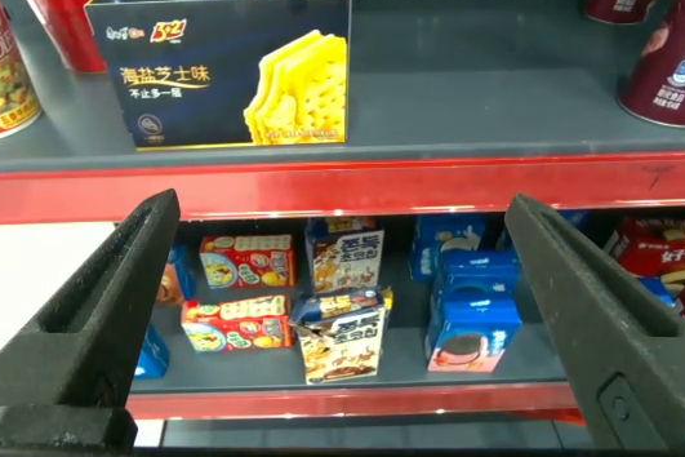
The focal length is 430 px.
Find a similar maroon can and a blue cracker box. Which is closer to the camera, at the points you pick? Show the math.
Similar maroon can: at (621, 13), depth ≈ 45.7 cm
Blue cracker box: at (474, 322), depth ≈ 54.6 cm
Compare the depths: 45.7 < 54.6
Closer: similar maroon can
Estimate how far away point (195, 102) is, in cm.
31.6
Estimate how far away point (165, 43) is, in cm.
28.7
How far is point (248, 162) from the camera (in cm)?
33.4
